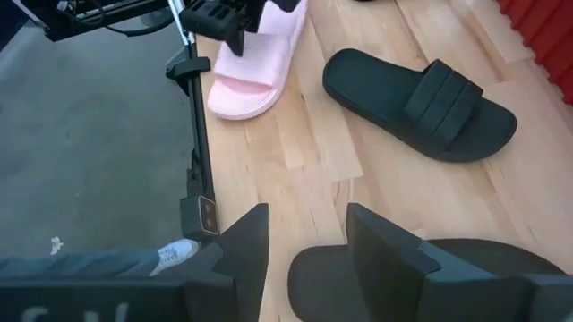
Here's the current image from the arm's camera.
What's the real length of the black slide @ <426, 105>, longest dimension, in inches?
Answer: 9.1 inches
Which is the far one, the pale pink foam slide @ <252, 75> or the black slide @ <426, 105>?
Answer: the pale pink foam slide
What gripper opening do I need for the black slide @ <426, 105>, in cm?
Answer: 9.7 centimetres
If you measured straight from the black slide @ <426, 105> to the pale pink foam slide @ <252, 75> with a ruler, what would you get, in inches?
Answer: 9.1 inches
